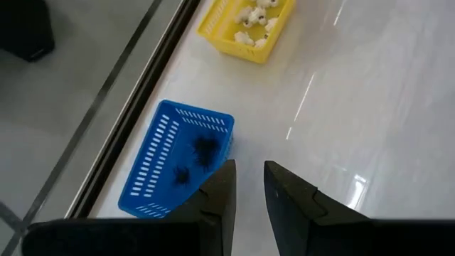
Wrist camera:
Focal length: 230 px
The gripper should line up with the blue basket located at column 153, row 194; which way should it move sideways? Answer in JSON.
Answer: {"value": "left"}
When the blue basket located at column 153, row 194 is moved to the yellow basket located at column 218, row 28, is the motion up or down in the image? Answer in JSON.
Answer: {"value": "up"}
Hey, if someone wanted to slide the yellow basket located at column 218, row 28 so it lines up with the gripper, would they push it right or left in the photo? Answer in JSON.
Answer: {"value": "right"}
